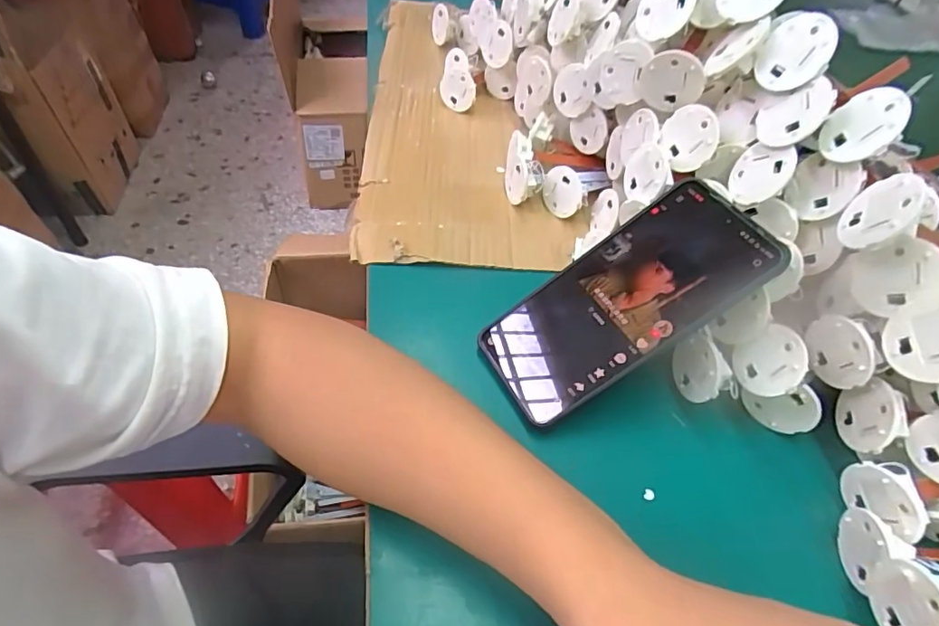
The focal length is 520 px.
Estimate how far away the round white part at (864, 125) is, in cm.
26.9
